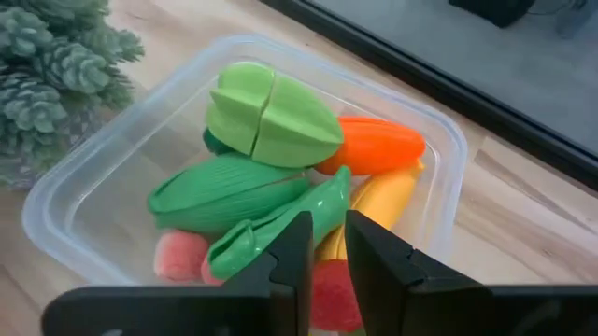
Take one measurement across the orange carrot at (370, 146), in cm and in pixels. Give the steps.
Physical span ≈ 3.4 cm
Edges: (370, 118), (370, 175)
Span in the image = 175 - 118 = 57 px
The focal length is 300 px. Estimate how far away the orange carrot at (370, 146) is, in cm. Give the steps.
Depth = focal length * physical span / span in the image = 300 * 3.4 / 57 = 17.9 cm
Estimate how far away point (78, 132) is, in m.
0.159
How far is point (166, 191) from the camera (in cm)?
16.8
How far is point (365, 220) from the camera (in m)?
0.095
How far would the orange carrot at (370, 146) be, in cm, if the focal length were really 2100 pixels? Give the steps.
Depth = focal length * physical span / span in the image = 2100 * 3.4 / 57 = 125.3 cm
